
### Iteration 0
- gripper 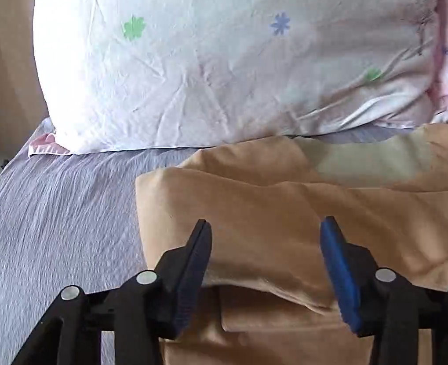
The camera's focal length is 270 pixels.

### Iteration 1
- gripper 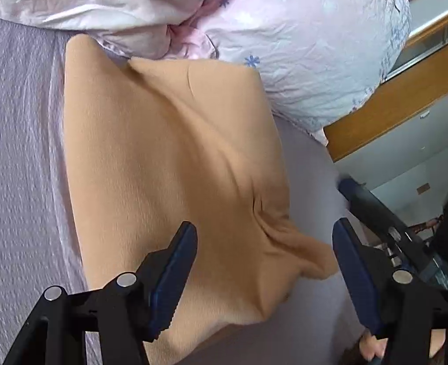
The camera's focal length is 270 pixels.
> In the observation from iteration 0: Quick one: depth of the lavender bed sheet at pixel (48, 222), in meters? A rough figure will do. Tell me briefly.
0.25 m.
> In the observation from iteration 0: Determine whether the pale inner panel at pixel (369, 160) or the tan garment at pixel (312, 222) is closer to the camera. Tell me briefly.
Going with the tan garment.
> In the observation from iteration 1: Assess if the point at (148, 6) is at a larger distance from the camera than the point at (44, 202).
yes
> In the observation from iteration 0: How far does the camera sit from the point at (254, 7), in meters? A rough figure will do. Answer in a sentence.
It's about 0.20 m away.
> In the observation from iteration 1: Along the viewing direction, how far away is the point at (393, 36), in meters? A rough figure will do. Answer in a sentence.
It's 0.39 m away.
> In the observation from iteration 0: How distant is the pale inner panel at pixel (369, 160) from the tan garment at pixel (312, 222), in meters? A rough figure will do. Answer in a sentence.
It comes to 0.13 m.
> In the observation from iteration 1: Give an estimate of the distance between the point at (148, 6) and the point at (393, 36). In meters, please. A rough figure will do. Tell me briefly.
Estimated: 0.45 m.
